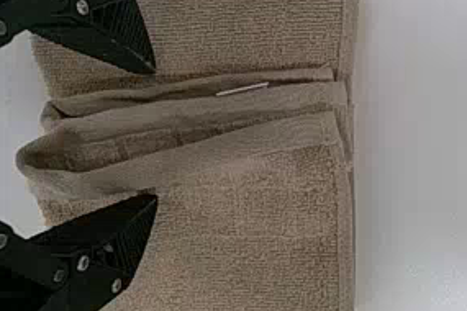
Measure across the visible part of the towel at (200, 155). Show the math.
True span ≈ 17.4 cm
Edges: (18, 155), (351, 155)
Span in pixels = 351 - 18 = 333 px
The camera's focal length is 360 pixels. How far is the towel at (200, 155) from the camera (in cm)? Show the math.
Depth = focal length * true span / span in pixels = 360 * 17.4 / 333 = 18.8 cm
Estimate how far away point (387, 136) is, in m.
0.216
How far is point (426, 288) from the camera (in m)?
0.238
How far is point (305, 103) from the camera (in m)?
0.188
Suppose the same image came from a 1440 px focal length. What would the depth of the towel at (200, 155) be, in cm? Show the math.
Depth = focal length * true span / span in pixels = 1440 * 17.4 / 333 = 75.2 cm
